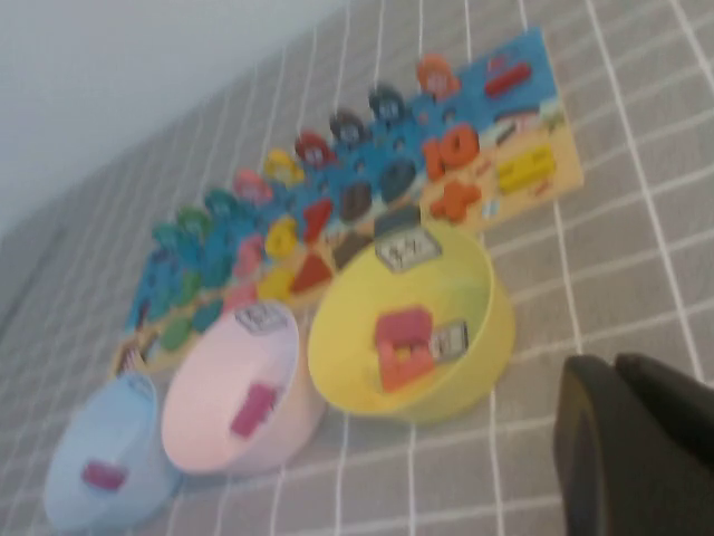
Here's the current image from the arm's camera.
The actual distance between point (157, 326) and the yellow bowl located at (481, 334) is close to 38.9 cm.
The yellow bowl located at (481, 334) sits 31.1 cm from the camera.
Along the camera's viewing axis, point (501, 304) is 32.9 cm out.
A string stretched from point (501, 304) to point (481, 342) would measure 2.6 cm.
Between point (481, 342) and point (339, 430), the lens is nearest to point (481, 342).
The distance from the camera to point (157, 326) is 62.0 cm.
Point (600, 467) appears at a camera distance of 8.2 cm.
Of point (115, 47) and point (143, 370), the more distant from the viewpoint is point (115, 47).
